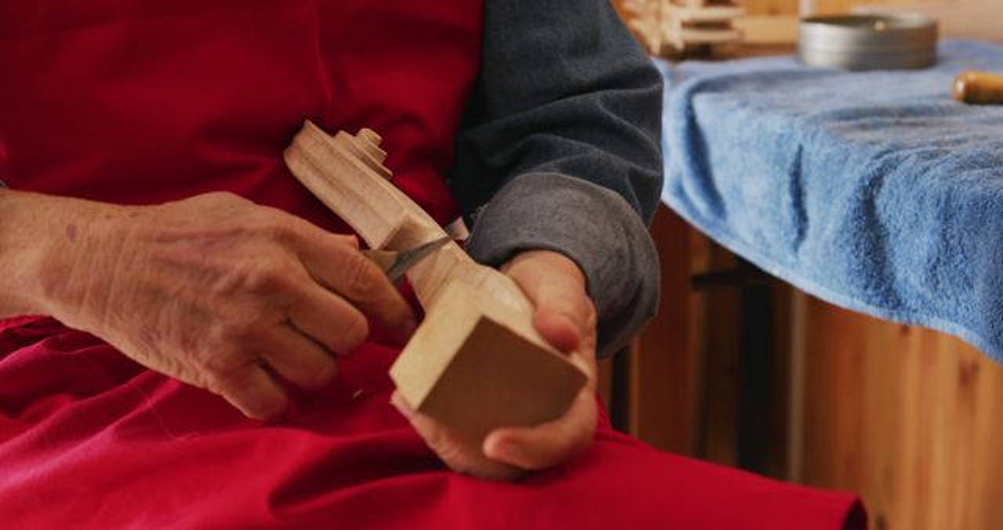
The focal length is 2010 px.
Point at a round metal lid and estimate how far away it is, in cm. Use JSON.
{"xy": [869, 41], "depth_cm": 159.5}
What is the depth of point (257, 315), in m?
0.87
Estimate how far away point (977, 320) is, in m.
1.13
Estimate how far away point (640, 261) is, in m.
1.02
